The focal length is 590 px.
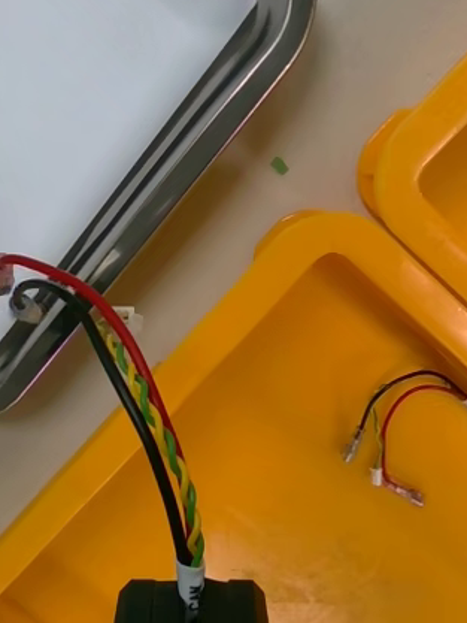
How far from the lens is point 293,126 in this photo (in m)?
0.263

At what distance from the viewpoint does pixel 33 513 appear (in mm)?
241

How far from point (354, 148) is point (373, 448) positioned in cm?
14.8

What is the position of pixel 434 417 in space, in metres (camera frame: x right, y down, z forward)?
(0.099, 0.052, 0.298)

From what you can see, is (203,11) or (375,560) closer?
(203,11)

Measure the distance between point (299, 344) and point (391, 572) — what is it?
0.466 feet

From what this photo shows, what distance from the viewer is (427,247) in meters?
0.210

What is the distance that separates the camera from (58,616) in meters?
0.334

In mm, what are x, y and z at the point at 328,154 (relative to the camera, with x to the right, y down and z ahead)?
(42, -70, 266)

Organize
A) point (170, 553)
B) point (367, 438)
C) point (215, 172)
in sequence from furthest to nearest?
point (170, 553), point (367, 438), point (215, 172)

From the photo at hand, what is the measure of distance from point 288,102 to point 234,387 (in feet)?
0.446

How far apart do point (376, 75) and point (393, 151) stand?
0.075m

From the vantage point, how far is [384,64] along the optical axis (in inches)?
10.06

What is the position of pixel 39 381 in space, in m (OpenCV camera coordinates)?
(-0.100, 0.036, 0.297)

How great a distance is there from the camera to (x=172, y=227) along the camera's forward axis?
0.275 m

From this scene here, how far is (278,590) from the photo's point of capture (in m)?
0.328

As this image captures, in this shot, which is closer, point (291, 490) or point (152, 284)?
point (152, 284)

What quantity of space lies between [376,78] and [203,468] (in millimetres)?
204

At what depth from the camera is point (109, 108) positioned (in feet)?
0.836

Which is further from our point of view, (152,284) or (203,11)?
(152,284)

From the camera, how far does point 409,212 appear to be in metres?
0.206

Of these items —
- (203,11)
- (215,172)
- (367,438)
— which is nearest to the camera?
(203,11)

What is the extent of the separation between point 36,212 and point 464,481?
25.1cm
